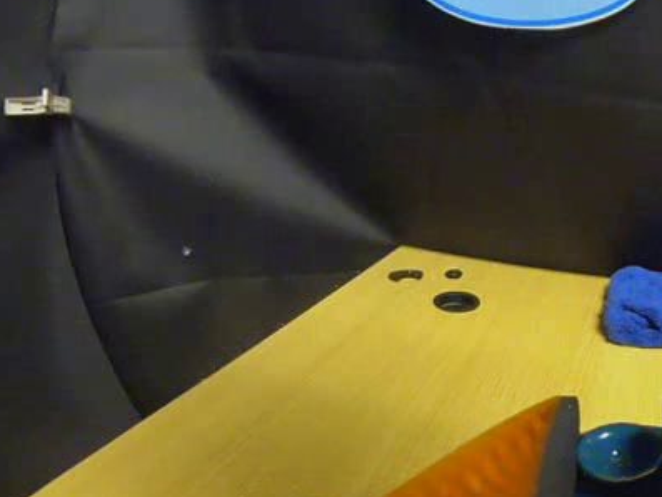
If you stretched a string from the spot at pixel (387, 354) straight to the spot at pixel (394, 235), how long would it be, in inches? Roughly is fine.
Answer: 11
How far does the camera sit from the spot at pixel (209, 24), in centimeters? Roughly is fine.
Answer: 66
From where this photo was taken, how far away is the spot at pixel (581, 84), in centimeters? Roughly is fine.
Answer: 47
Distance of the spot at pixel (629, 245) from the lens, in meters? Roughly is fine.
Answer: 0.56
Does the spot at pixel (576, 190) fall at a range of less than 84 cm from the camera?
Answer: Yep
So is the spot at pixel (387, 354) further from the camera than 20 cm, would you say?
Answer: Yep
